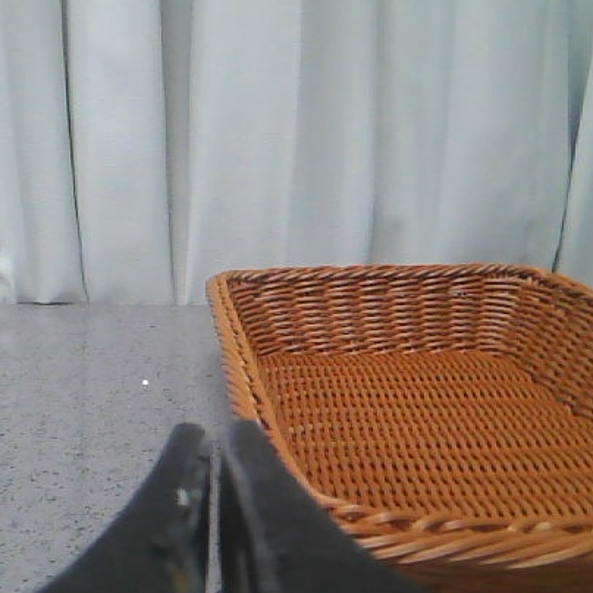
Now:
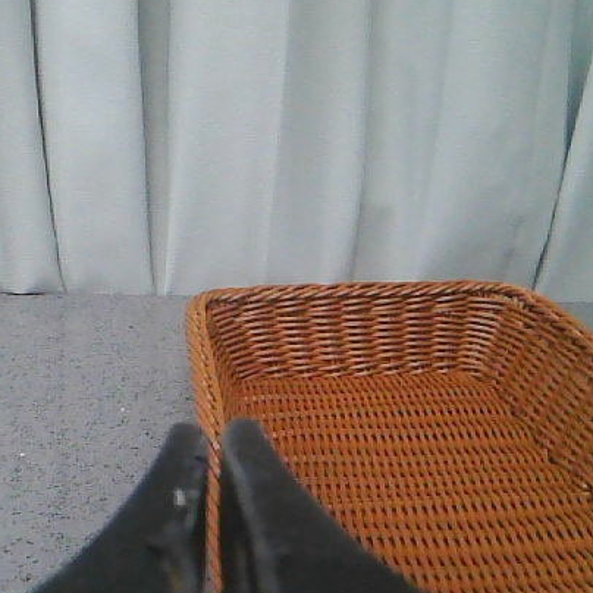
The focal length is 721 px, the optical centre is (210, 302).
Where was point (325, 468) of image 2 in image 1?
[347, 419]
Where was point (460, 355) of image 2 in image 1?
[478, 336]
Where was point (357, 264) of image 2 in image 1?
hidden
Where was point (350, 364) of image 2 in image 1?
[369, 343]
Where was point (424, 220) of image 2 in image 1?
[437, 226]
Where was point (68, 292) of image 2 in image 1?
[91, 302]
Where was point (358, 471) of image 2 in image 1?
[380, 421]
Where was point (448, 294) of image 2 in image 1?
[463, 275]
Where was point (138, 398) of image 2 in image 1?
[160, 376]
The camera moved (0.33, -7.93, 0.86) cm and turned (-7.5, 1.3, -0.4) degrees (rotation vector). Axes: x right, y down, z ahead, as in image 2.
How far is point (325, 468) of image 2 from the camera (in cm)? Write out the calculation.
In image 1: (347, 419)
Lens distortion: small
Without the rotation = (347, 419) rotated by (7.5, -1.3, 0.4) degrees = (328, 324)
Parallax in y = 324 − 468 = -144 px
Pixels from centre = 324 − 302 = 22 px
Depth = (focal length × move down − pixels from centre × move ahead) ÷ parallax = (721 × (-7.93) − 22 × 0.86) ÷ (-144) = (-5717.53 − 18.92) ÷ (-144) = -5736.45 ÷ (-144) = 39.8 cm
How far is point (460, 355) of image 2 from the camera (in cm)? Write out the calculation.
In image 1: (478, 336)
Lens distortion: small
Without the rotation = (478, 336) rotated by (7.5, -1.3, 0.4) degrees = (460, 243)
Parallax in y = 243 − 355 = -112 px
Pixels from centre = 243 − 302 = -59 px
Depth = (focal length × move down − pixels from centre × move ahead) ÷ parallax = (721 × (-7.93) − (-59) × 0.86) ÷ (-112) = (-5717.53 − (-50.74)) ÷ (-112) = -5666.79 ÷ (-112) = 50.6 cm
